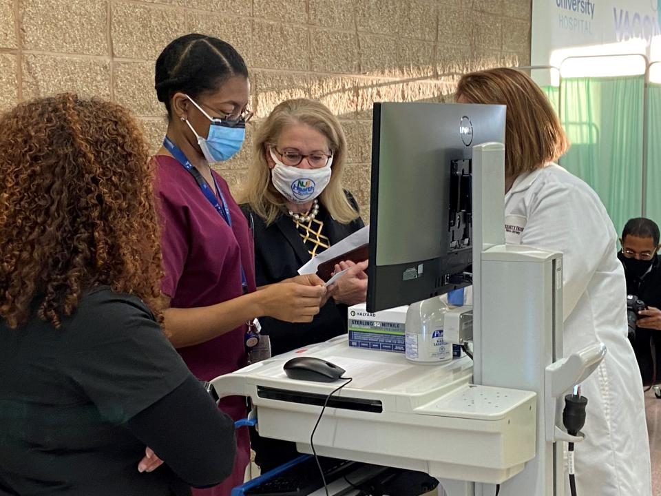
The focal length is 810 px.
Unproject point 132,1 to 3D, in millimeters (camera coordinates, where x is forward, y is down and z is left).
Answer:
(2850, -867, 695)

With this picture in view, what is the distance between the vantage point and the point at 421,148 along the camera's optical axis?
1.40 meters

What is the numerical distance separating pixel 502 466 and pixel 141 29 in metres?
2.19

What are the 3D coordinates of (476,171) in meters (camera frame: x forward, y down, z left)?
(1.43, -0.13, -0.26)

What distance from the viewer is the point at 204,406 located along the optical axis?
1.19 meters

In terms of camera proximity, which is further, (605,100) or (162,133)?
(605,100)

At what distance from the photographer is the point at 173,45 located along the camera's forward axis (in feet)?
5.78

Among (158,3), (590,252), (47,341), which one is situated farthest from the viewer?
(158,3)

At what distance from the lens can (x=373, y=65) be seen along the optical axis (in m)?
4.05

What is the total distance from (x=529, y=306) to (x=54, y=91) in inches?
72.6

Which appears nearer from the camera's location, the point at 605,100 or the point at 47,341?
the point at 47,341

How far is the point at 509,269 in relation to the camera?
142 centimetres

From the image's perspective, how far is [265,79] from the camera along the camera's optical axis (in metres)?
3.42

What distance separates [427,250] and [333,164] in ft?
2.81

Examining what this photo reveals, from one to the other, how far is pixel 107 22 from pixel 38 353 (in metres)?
1.91

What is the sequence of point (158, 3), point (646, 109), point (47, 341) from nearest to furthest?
1. point (47, 341)
2. point (158, 3)
3. point (646, 109)

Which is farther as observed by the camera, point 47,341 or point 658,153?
point 658,153

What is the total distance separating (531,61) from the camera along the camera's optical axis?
5.35 meters

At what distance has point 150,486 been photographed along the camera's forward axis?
4.04 feet

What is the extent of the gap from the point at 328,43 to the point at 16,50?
1.61 metres

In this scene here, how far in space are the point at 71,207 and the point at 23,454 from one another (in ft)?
1.19

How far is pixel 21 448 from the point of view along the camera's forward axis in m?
1.17

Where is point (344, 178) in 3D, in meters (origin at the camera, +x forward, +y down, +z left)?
(3.88, -0.33, -0.07)
